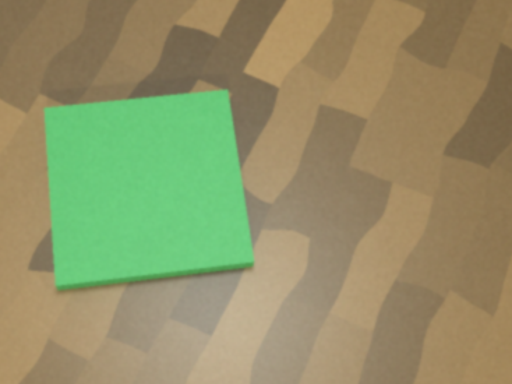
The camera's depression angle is 67°.
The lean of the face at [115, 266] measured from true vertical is 90°.
